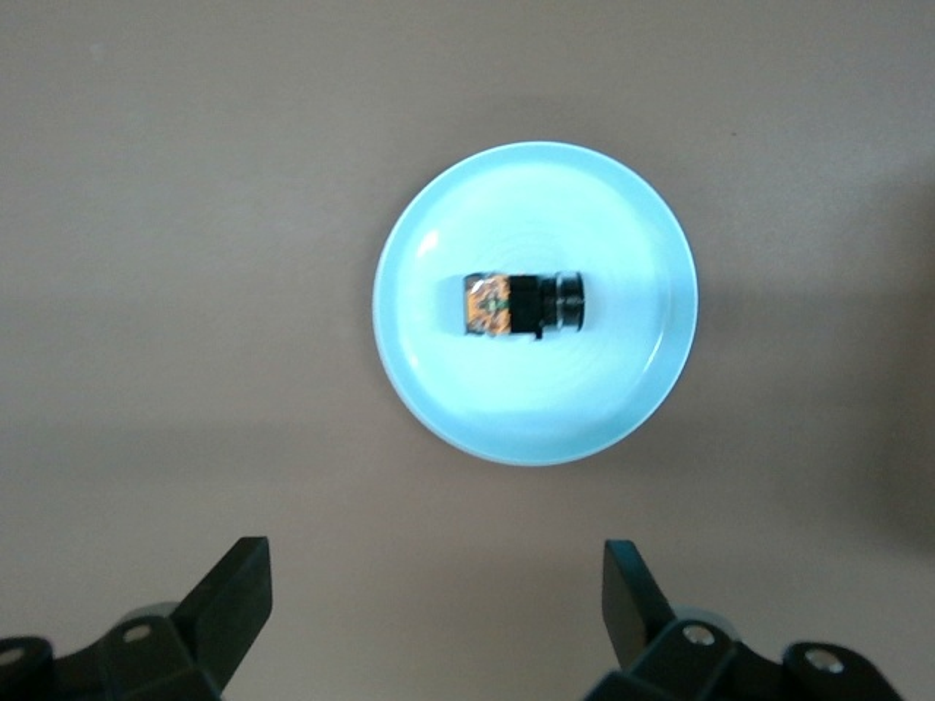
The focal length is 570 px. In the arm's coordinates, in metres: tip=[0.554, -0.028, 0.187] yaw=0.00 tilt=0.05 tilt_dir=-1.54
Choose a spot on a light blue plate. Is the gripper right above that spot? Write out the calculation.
Light blue plate: at (439, 402)
Going straight down, the gripper lands at: (454, 419)
Error right in the picture ~ -0.009 m
Error up in the picture ~ 0.010 m
Picture right, in the arm's axes = (cos(yaw), sin(yaw)) = (cos(0.00), sin(0.00)) = (1.000, 0.000)
Picture up, in the arm's axes = (-sin(yaw), cos(yaw)) = (0.000, 1.000)
Move = error right * picture right + error up * picture up = -0.009 * (1.000, 0.000) + 0.010 * (0.000, 1.000) = (-0.009, 0.010) m
Goal = tip + move = (0.554, -0.028) + (-0.009, 0.010) = (0.545, -0.018) m
Distance to move = sqrt((-0.009)**2 + 0.010**2) = 0.013 m
Lined up (within 0.02 m)? 0.013 < 0.02, so yes
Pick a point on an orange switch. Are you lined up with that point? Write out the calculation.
Orange switch: at (523, 304)
Going straight down, the gripper lands at: (454, 419)
Error right in the picture ~ 0.041 m
Error up in the picture ~ 0.069 m
Picture right, in the arm's axes = (cos(yaw), sin(yaw)) = (cos(0.00), sin(0.00)) = (1.000, 0.000)
Picture up, in the arm's axes = (-sin(yaw), cos(yaw)) = (0.000, 1.000)
Move = error right * picture right + error up * picture up = 0.041 * (1.000, 0.000) + 0.069 * (0.000, 1.000) = (0.041, 0.069) m
Goal = tip + move = (0.554, -0.028) + (0.041, 0.069) = (0.595, 0.041) m
Distance to move = sqrt(0.041**2 + 0.069**2) = 0.080 m
Lined up (within 0.02 m)? 0.080 >= 0.02, so no
